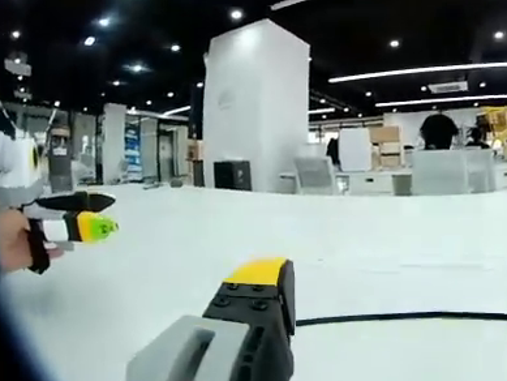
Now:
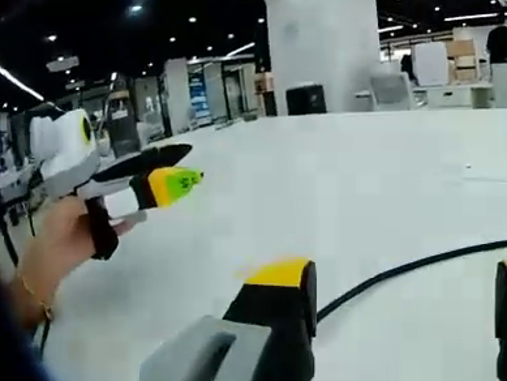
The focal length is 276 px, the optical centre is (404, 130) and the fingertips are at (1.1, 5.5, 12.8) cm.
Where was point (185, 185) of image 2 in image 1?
[104, 231]
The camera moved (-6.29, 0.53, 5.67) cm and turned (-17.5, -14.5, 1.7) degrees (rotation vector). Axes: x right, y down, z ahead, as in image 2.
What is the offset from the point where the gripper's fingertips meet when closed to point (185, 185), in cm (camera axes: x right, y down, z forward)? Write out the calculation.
Same point in image 1: (104, 231)
Lens distortion: too large to triangulate
Estimated depth: about 16.4 cm
Right of the camera: about -17.3 cm
Down from the camera: about 4.4 cm
From the fingertips = (right, down, depth) - fingertips = (-17.3, 4.4, 16.4) - (1.1, 5.5, 12.8) = (-18.4, -1.1, 3.6) cm
Between the fingers? no
